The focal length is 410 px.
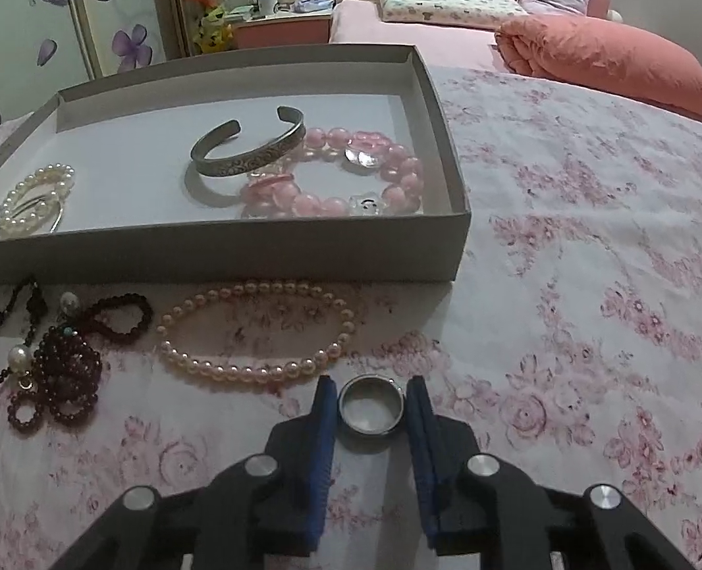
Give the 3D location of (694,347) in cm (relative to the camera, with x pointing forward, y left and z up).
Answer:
(13.1, -15.3, -2.8)

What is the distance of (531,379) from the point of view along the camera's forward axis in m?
0.129

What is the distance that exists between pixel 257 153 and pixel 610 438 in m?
0.194

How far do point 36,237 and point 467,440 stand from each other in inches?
7.13

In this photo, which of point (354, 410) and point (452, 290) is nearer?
point (354, 410)

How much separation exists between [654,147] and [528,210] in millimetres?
182

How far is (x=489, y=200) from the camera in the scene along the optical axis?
192 millimetres

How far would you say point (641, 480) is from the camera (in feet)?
0.327

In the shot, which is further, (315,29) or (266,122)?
(315,29)

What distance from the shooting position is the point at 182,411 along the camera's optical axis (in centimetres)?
12.6

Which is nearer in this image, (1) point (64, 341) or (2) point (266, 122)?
(1) point (64, 341)

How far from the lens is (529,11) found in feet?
4.712

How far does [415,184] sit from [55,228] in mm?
203

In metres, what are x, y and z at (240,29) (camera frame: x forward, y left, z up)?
(1.580, 0.532, 1.200)

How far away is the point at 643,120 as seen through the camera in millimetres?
281

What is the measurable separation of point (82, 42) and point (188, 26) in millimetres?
815

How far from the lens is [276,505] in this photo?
68 millimetres

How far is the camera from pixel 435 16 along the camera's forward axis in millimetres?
1380

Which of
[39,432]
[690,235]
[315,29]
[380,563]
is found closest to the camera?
[380,563]

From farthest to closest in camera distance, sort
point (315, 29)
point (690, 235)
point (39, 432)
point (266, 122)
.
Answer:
1. point (315, 29)
2. point (266, 122)
3. point (690, 235)
4. point (39, 432)

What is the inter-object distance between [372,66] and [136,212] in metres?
0.197

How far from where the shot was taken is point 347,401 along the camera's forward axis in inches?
4.93

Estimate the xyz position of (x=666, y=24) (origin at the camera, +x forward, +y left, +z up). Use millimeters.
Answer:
(1501, -1892, 1626)
